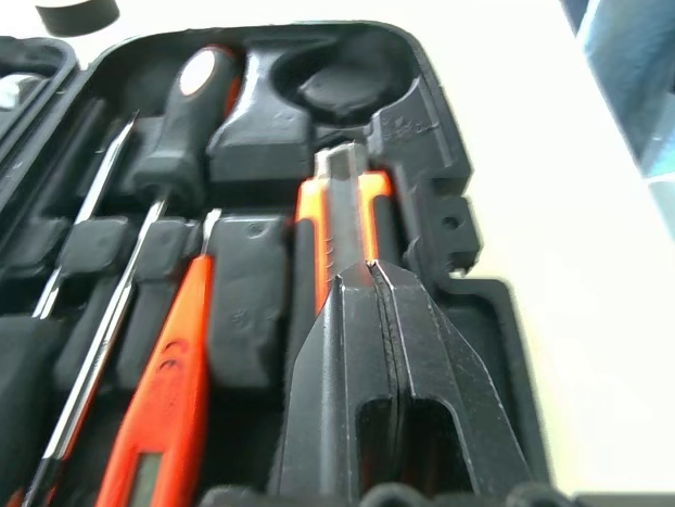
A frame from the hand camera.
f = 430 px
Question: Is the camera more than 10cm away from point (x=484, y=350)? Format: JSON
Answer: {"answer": false}

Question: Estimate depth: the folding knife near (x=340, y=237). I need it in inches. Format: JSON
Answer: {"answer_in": 5.6}

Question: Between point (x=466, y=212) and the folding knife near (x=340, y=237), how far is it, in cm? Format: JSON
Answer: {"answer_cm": 4.3}

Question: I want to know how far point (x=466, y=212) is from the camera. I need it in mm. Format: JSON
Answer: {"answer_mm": 116}

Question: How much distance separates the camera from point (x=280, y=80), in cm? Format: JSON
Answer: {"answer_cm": 18.0}

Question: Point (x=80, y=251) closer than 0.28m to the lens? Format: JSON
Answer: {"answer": true}

